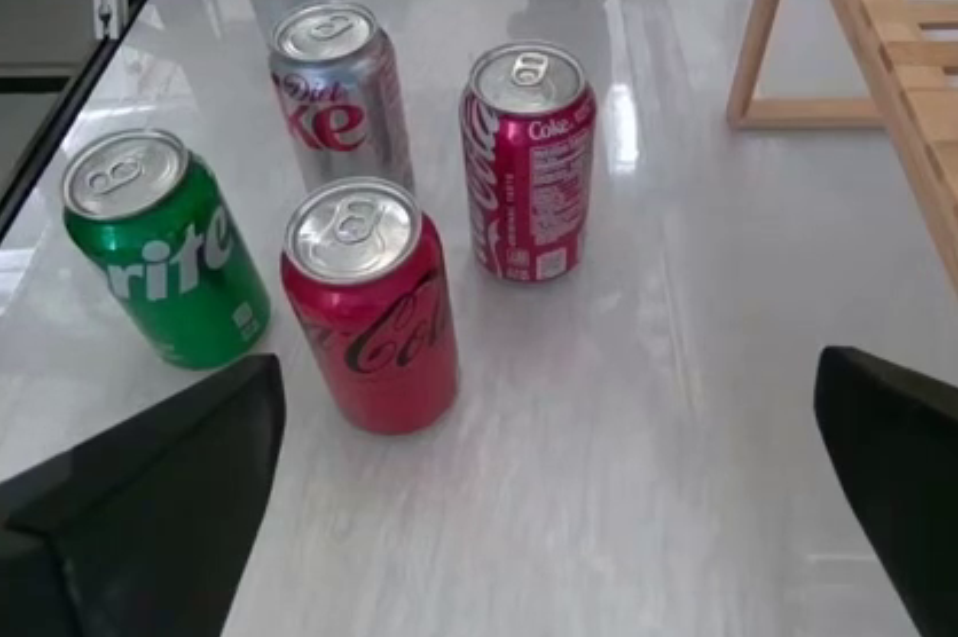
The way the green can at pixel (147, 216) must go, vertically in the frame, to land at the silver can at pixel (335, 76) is up.
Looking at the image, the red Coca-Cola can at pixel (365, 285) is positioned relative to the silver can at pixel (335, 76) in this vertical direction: down.
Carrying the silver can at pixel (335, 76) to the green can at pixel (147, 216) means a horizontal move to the left in the frame.
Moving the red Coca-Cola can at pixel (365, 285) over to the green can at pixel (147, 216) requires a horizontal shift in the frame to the left.
